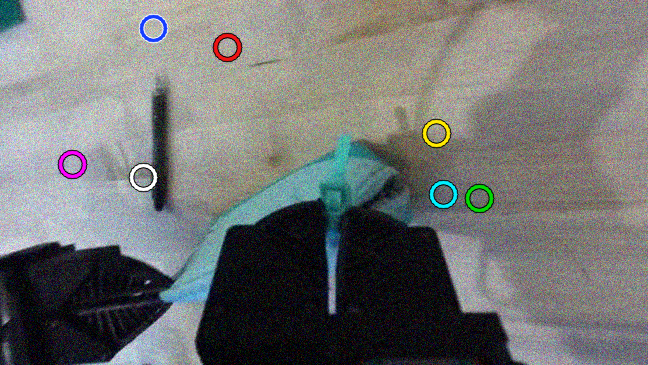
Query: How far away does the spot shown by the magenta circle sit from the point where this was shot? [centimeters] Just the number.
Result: 46.6
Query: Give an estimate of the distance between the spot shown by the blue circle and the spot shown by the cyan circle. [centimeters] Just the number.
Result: 30.9
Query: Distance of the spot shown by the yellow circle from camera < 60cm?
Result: yes
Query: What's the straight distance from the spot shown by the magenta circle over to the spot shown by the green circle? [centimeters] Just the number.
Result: 47.7
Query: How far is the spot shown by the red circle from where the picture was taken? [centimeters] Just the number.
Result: 32.7
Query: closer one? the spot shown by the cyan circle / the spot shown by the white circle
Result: spot shown by the cyan circle
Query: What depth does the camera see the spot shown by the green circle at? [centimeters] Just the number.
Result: 27.2
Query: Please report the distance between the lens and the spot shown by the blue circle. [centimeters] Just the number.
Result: 35.5
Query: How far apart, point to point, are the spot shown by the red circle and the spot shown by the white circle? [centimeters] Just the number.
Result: 19.0
